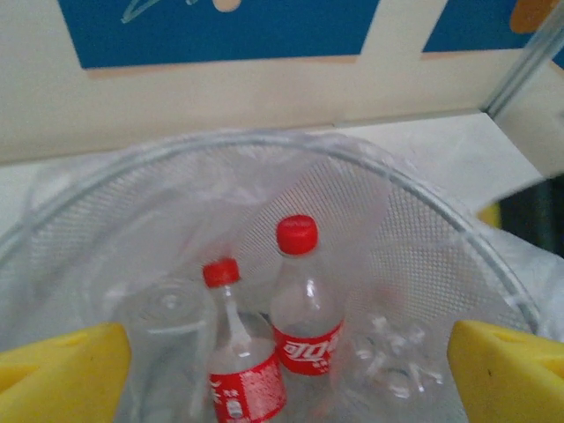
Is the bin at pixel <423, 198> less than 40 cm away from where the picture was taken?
yes
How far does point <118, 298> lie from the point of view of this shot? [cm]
I'd estimate 21.3 cm.
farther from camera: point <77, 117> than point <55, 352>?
yes
